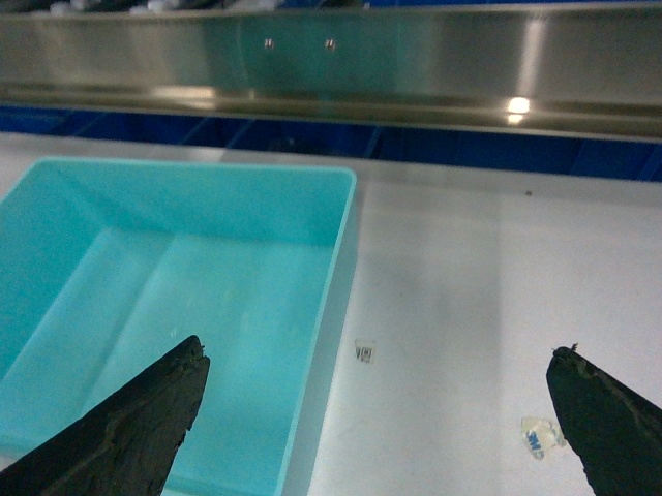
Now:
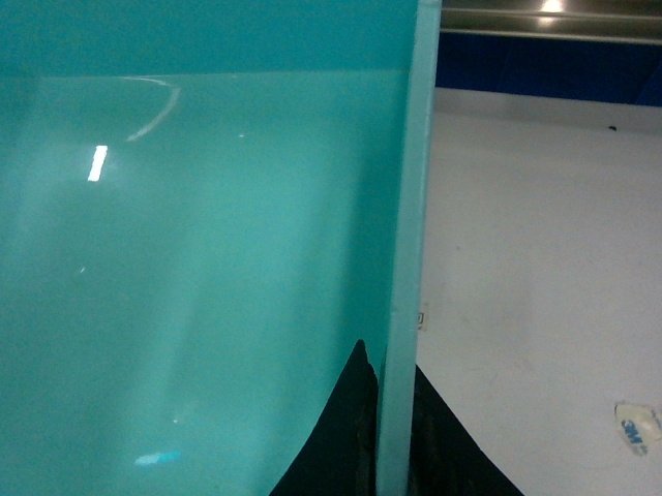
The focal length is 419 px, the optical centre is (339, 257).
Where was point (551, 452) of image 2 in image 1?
[469, 459]
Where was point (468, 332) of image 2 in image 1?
[405, 363]
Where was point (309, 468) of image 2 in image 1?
on the gripper
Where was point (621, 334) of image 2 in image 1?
[529, 361]
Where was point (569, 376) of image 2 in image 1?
[486, 397]
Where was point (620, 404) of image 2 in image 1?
[525, 418]
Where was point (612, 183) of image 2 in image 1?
[527, 237]
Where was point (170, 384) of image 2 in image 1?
hidden
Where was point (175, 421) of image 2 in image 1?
hidden
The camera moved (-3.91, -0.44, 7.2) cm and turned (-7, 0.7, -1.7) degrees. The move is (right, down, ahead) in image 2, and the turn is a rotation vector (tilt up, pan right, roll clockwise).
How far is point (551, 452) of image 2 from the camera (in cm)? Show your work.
Match in image 1: (469, 459)
Lens distortion: small
Corrected for the turn = (469, 459) rotated by (7, -0.7, 1.7) degrees = (452, 402)
Shift in x = 452 - 551 = -99 px
Pixels from centre = 452 - 339 = 113 px
Depth = (focal length * move right - pixels from centre * move ahead) / shift = (419 * (-3.91) - 113 * 7.2) / (-99) = (-1638.29 - 813.6) / (-99) = -2451.89 / (-99) = 24.8 cm
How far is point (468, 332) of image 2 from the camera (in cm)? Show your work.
Match in image 1: (405, 363)
Lens distortion: small
Corrected for the turn = (405, 363) rotated by (7, -0.7, 1.7) degrees = (396, 312)
Shift in x = 396 - 468 = -72 px
Pixels from centre = 396 - 339 = 57 px
Depth = (focal length * move right - pixels from centre * move ahead) / shift = (419 * (-3.91) - 57 * 7.2) / (-72) = (-1638.29 - 410.4) / (-72) = -2048.69 / (-72) = 28.5 cm
